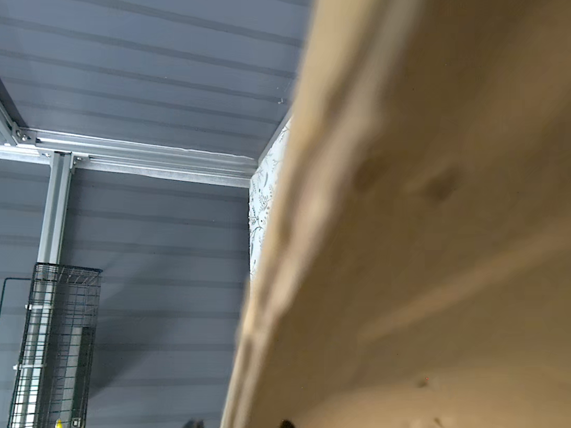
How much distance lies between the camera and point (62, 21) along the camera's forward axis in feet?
1.331

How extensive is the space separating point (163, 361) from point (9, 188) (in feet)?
1.333

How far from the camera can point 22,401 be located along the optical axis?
487mm

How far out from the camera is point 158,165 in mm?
683

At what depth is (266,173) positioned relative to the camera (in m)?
0.624

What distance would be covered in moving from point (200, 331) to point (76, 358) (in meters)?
0.247

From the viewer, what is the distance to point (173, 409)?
58.6 centimetres

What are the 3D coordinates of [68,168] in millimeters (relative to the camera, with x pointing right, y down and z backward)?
(-408, -80, -615)

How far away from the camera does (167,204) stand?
27.08 inches

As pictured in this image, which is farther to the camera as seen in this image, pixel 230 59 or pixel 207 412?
pixel 207 412

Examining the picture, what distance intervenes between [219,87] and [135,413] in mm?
528

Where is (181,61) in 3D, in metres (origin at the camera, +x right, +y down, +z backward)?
(-0.148, -0.197, -0.487)

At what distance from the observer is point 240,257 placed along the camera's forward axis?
0.713 metres

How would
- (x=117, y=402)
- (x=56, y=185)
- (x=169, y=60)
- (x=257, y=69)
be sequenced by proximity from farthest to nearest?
(x=56, y=185) > (x=117, y=402) > (x=257, y=69) > (x=169, y=60)

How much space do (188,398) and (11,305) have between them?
0.339 meters

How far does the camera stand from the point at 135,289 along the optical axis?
2.026ft

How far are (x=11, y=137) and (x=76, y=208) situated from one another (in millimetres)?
152

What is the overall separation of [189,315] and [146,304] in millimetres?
83

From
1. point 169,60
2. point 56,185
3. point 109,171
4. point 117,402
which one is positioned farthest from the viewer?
point 109,171

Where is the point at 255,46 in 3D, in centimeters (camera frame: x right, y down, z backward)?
(-4.4, -20.6, -47.6)

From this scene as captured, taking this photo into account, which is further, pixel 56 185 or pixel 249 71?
pixel 56 185

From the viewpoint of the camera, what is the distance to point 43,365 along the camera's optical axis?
1.680 ft

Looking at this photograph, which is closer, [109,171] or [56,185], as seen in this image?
[56,185]
